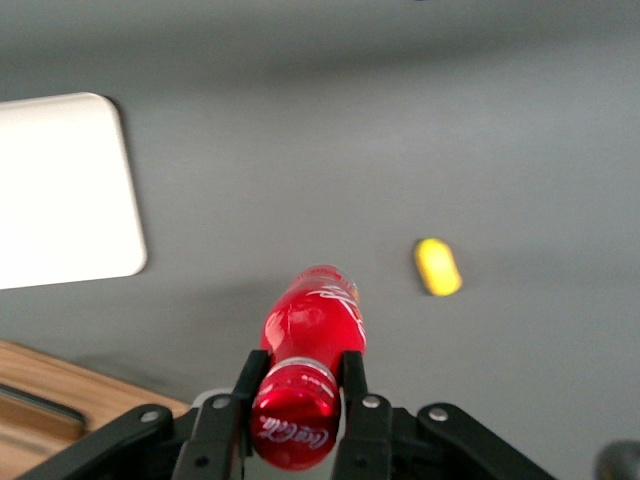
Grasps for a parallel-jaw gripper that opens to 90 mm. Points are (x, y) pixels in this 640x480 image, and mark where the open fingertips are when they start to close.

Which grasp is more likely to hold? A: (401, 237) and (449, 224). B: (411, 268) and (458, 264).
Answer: B

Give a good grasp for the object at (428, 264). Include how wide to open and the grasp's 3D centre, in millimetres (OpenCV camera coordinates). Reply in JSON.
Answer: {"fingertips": [[414, 273], [455, 259]], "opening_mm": 60, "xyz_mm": [157, 37, 550]}

